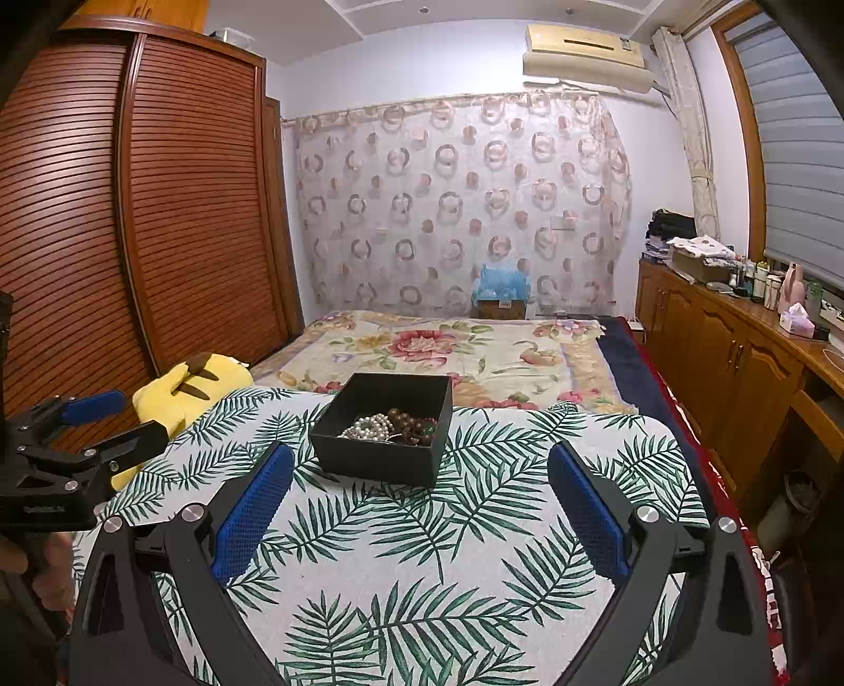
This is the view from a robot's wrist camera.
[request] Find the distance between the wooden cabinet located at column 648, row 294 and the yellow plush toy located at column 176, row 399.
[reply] 2.378m
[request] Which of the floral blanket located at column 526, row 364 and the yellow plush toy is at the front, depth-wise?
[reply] the yellow plush toy
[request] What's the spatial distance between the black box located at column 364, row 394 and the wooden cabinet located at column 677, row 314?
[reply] 1.750m
